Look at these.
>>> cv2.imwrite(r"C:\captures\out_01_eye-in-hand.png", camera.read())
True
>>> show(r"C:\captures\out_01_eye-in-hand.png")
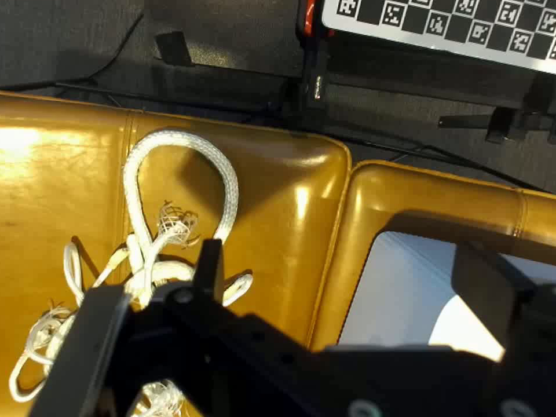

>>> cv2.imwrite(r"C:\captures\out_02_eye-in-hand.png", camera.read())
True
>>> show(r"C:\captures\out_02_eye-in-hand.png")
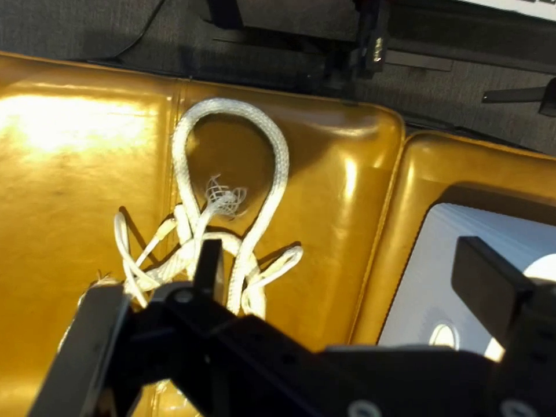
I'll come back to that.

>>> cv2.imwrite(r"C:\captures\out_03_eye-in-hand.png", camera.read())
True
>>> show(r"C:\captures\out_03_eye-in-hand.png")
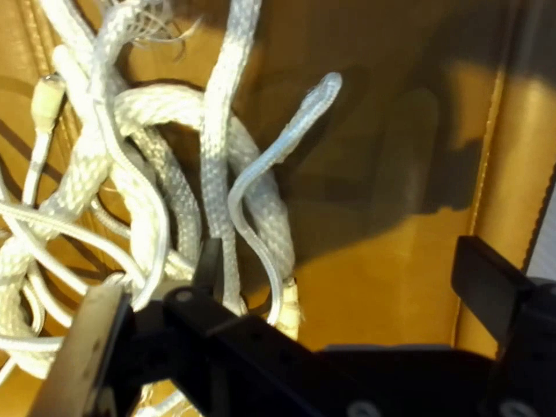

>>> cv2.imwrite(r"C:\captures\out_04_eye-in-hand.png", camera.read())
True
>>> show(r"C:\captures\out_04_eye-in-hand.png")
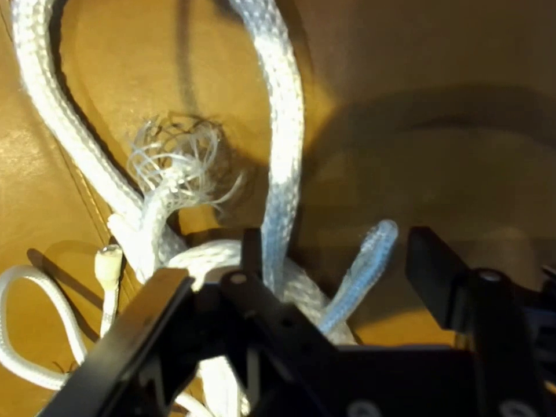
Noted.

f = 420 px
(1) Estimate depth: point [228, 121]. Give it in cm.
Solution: 18.4 cm.
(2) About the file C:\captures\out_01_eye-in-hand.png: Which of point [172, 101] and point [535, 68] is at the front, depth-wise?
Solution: Point [535, 68].
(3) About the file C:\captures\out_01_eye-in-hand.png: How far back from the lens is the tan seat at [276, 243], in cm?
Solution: 45.1 cm.
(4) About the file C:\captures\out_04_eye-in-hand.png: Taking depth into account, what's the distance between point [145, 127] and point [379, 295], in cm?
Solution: 13.3 cm.
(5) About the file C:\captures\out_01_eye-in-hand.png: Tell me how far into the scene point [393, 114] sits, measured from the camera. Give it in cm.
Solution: 119.4 cm.
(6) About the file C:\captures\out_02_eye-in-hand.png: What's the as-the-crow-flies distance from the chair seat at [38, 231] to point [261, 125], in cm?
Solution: 25.1 cm.
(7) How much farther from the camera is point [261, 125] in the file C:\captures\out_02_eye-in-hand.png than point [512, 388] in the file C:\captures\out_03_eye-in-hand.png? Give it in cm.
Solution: 34.1 cm.
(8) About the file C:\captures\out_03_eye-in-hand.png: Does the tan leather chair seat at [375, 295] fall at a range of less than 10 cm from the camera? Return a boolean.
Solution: False
